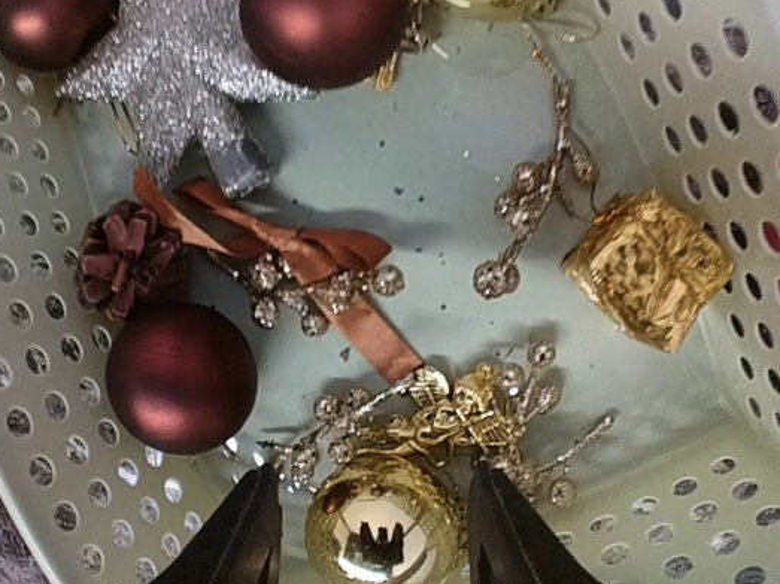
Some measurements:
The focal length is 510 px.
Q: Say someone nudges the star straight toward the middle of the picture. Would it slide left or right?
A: Right
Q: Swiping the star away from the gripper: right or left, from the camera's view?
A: Left
